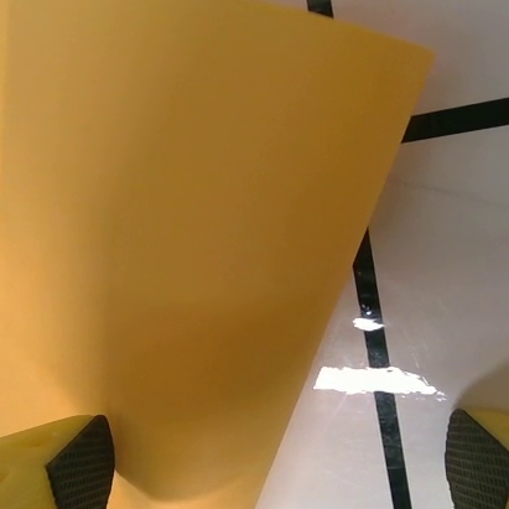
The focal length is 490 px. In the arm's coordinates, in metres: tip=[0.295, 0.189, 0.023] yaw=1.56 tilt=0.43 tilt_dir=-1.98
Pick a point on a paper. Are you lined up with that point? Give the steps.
Paper: pixel (191, 140)
Going straight down, the gripper lands at: (300, 403)
Offset right in the picture ≈ -0.020 m
Offset up in the picture ≈ 0.055 m
Picture right, in the arm's axes = (cos(yaw), sin(yaw)) = (cos(1.56), sin(1.56)) = (0.011, 1.000)
Picture up, in the arm's axes = (-sin(yaw), cos(yaw)) = (-1.000, 0.011)
Move = offset right · picture right + offset up · picture up = -0.020 · (0.011, 1.000) + 0.055 · (-1.000, 0.011) = (-0.055, -0.019) m
Goal = tip + move = (0.295, 0.189) + (-0.055, -0.019) = (0.240, 0.170) m
Distance to move = √((-0.055)² + (-0.019)²) = 0.058 m
Lined up (within 0.02 m)? 0.058 ≥ 0.02, so no
